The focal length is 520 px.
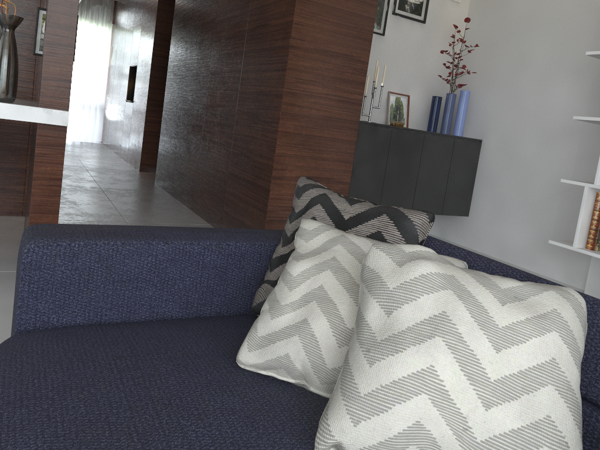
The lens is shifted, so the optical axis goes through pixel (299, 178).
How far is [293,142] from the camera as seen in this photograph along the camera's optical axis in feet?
10.0

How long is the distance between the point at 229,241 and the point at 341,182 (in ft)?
6.28

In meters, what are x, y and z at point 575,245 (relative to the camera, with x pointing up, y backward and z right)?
(-0.37, -2.84, 1.51)

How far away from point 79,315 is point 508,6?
3.59 metres

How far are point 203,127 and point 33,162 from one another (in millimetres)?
2061

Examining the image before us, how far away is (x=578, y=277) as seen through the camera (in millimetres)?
3137

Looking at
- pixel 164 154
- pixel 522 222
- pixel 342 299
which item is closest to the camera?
pixel 342 299

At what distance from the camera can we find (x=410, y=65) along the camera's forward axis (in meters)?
3.90

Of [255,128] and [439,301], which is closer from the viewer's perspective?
[439,301]

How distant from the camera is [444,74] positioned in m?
4.07

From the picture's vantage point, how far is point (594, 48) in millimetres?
3154

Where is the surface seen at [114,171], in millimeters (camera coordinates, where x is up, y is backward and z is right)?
(85, -5953, -2133)

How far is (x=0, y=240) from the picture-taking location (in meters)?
2.77

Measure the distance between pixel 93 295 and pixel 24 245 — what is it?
20cm

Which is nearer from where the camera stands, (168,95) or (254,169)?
(254,169)

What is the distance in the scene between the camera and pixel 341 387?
0.85 m

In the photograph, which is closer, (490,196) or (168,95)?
(490,196)

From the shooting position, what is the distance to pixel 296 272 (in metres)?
1.14

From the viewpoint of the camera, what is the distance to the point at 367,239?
3.90 ft

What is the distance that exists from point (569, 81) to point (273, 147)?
6.32ft

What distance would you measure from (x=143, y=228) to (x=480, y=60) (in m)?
3.29

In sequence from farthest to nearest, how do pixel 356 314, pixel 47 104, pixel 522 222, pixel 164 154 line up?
pixel 164 154 → pixel 522 222 → pixel 47 104 → pixel 356 314

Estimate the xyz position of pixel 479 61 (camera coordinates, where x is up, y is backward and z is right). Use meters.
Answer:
(0.90, -3.95, 1.36)
